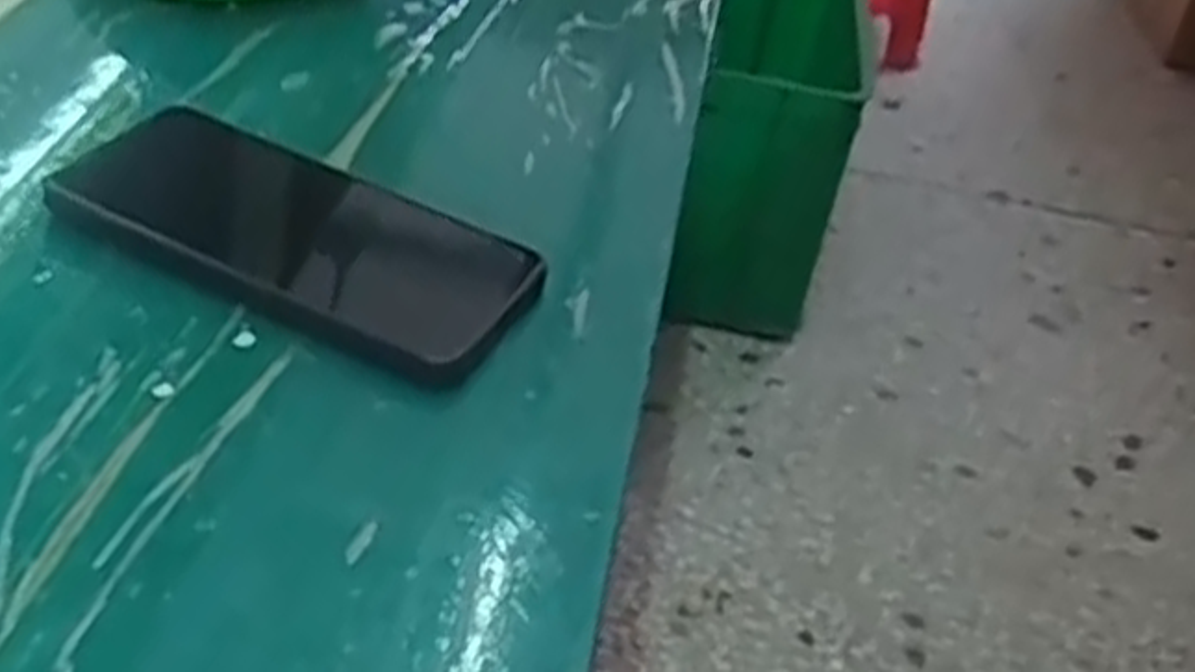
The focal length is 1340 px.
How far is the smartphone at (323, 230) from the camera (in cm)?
47.3
